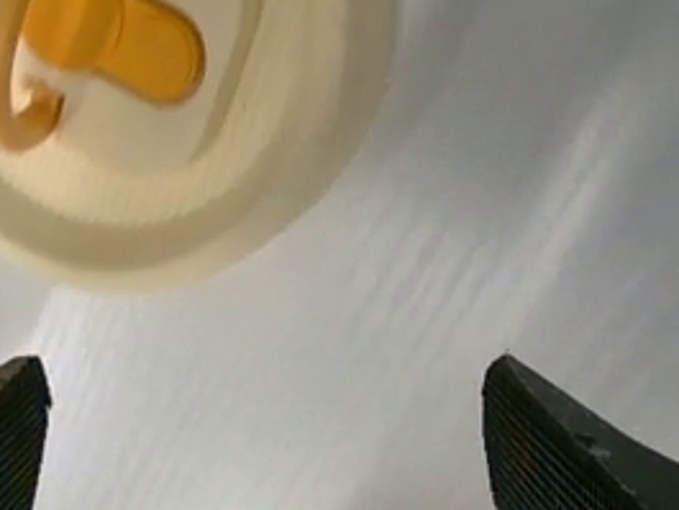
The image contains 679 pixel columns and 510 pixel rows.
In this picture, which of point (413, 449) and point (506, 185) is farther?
point (413, 449)

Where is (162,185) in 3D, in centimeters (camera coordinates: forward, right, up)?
(19.2, -3.4, 1.3)

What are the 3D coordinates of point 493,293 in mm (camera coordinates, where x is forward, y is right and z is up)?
(190, 28, -7)

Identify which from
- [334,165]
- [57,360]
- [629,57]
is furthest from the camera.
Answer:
[57,360]

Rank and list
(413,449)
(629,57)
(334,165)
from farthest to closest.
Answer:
(413,449) > (334,165) > (629,57)

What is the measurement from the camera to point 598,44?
6.61 inches

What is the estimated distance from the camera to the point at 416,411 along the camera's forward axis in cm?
20.5

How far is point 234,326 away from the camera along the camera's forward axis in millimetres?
215

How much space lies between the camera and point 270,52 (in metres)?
0.174

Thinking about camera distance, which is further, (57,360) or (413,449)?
(57,360)

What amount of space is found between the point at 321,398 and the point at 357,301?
0.082ft

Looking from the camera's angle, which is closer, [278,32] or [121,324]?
[278,32]

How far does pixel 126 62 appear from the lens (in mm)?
182

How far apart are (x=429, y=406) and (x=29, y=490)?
9.2 centimetres

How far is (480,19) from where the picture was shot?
0.570 feet

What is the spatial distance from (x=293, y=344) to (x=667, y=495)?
12.3 cm

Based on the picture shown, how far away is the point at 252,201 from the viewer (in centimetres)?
18.3

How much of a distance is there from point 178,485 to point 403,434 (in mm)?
61

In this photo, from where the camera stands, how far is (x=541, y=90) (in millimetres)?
174

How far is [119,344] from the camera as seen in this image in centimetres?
22.9

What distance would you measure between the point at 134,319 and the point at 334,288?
51 mm

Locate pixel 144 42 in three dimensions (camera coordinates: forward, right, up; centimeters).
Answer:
(17.9, -3.5, 3.8)
